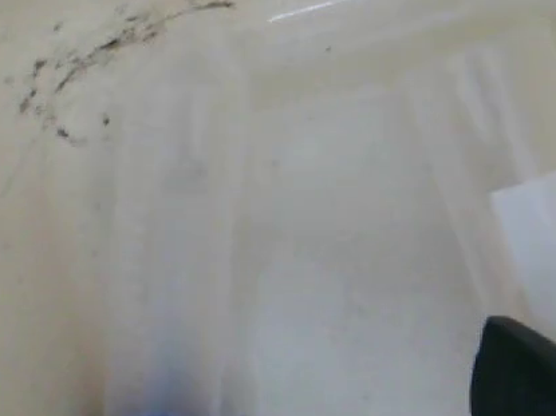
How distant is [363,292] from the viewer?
0.524 ft

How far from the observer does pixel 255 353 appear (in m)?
0.162

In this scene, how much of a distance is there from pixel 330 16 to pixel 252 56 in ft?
0.064

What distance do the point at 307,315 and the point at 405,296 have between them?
0.023m

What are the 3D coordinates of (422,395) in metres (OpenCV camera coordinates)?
(0.034, 0.044, 0.162)

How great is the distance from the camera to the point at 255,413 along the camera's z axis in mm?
164

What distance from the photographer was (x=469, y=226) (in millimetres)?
154

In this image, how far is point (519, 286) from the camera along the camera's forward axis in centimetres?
15.4

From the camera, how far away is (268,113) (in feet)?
0.509

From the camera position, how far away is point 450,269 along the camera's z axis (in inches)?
6.15

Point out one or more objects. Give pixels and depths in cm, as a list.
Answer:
- white label strip (551, 246): 15.1 cm

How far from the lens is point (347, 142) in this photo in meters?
0.154

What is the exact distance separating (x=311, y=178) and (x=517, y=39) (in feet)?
0.174

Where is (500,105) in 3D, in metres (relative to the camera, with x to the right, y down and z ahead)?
(0.048, -0.022, 0.147)

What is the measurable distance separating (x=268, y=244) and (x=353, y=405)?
0.044 meters
